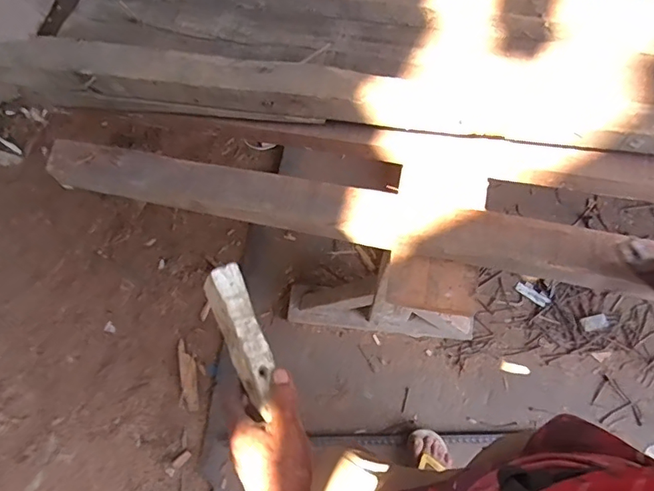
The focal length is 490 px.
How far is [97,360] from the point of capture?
4.428ft

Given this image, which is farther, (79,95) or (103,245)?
(103,245)

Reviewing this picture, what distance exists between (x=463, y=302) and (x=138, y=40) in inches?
22.83

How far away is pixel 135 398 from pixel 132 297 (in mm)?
277

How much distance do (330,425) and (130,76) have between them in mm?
979

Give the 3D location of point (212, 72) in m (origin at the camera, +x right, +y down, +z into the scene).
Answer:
(-0.138, -0.210, 0.597)

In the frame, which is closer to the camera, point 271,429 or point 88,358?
point 271,429

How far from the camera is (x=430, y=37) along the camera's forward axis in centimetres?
68.3

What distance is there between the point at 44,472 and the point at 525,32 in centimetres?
143.0

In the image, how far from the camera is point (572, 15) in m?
0.68

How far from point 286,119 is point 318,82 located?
0.07 m

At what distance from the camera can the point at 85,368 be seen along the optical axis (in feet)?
4.40

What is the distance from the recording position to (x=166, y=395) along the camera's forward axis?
1.31 meters

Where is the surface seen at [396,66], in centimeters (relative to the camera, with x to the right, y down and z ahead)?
(9.1, -23.4, 64.4)

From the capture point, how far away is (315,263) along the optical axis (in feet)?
4.49

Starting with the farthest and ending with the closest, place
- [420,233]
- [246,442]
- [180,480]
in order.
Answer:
[180,480]
[420,233]
[246,442]

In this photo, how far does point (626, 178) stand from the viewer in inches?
23.02

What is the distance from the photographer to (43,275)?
143.9cm

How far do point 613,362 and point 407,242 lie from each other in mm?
975

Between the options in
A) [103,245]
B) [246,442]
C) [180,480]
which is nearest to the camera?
[246,442]

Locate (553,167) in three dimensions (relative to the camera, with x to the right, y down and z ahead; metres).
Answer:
(0.278, -0.096, 0.604)

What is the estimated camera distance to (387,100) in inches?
23.41

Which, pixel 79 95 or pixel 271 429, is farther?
pixel 79 95
